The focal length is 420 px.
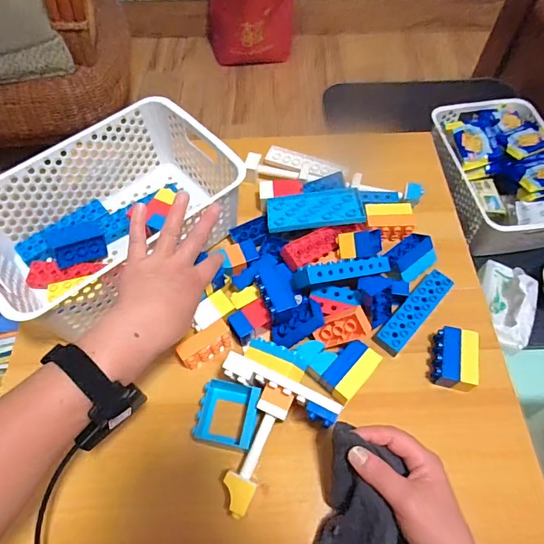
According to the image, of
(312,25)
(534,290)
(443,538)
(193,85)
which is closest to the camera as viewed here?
(443,538)

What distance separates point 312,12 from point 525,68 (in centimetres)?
102.5

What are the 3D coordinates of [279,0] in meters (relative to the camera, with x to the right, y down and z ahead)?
(0.028, -0.988, 1.541)

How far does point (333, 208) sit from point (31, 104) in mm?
935

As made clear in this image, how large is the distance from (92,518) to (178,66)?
5.362ft

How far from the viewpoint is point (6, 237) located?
56.3 centimetres

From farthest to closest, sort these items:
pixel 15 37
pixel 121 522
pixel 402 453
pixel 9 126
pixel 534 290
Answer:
pixel 9 126
pixel 15 37
pixel 534 290
pixel 121 522
pixel 402 453

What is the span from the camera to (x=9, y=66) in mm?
1019

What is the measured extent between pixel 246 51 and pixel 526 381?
1.420 metres

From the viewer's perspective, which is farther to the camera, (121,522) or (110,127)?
(110,127)

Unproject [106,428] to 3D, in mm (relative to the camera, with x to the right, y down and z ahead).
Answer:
(-157, 148, 400)

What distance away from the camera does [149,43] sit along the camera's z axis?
1.700 m

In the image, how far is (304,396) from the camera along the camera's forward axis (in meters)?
0.431

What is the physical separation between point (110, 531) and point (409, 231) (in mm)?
502

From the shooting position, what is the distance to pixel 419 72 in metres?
1.681

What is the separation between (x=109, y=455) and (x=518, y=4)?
1305mm

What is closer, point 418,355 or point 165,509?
point 165,509

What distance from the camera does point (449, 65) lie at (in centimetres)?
163.5

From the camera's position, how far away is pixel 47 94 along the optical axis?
108.0 centimetres

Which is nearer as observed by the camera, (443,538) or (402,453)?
(443,538)

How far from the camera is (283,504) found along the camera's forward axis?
17.33 inches

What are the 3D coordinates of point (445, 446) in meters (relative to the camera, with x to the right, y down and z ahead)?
(0.199, 0.200, 0.485)

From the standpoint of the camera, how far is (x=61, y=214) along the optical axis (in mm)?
599
